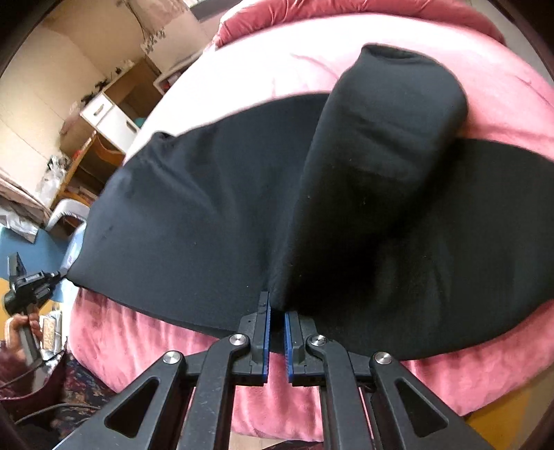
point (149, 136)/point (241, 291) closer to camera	point (241, 291)
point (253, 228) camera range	15.0 centimetres
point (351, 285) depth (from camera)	12.0 centimetres
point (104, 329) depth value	20.6 centimetres
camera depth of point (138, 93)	140.3 centimetres
